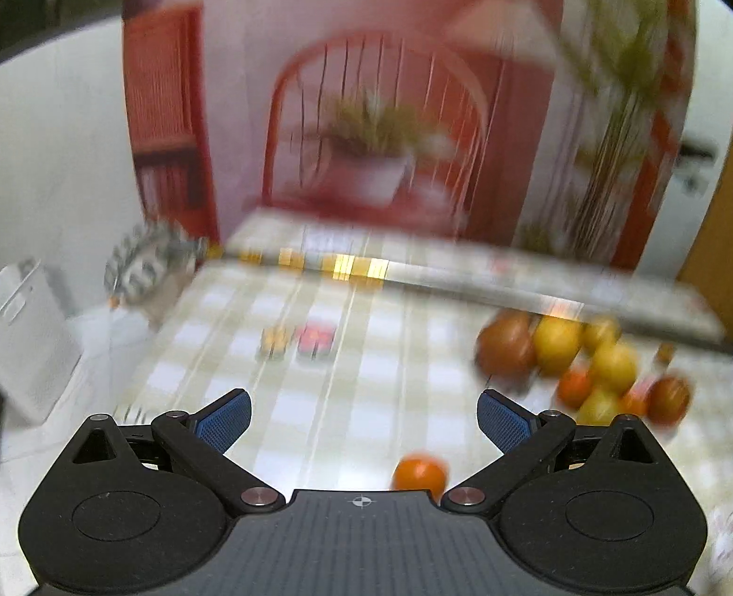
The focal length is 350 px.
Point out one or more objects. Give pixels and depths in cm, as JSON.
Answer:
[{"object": "lone orange", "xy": [420, 474], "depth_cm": 21.6}]

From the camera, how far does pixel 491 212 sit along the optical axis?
0.692 meters

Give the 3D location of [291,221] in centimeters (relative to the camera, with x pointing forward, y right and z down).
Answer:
(56.0, -12.3, -12.7)

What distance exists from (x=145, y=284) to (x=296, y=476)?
356 millimetres

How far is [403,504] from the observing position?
57 mm

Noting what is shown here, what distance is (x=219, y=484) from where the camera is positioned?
6.1 cm

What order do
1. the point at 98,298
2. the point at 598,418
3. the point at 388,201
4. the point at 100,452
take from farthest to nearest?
1. the point at 98,298
2. the point at 388,201
3. the point at 598,418
4. the point at 100,452

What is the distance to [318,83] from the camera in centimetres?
54.0

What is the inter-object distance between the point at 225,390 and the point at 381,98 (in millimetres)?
538

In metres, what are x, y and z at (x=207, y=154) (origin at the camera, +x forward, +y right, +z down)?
(0.620, -0.323, -0.295)

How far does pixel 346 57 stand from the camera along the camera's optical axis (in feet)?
1.662

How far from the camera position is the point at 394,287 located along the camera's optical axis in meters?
0.413

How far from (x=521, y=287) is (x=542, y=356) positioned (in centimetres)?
16.7

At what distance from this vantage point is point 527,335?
0.985ft

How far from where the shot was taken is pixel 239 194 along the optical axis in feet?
2.238

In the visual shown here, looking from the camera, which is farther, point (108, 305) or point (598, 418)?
point (108, 305)

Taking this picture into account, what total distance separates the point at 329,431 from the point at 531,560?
250mm

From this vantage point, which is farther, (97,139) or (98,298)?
(98,298)
